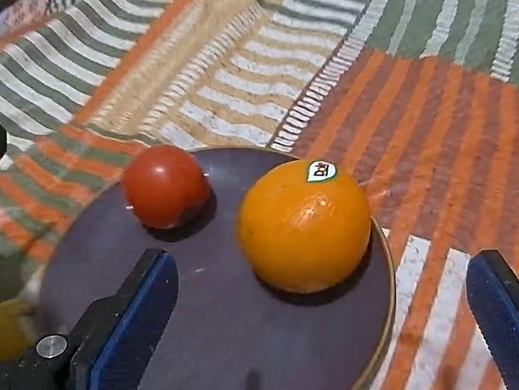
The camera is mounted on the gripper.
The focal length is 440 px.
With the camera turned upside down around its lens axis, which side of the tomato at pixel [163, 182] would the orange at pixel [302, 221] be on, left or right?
left
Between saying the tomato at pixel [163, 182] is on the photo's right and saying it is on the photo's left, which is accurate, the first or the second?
the second
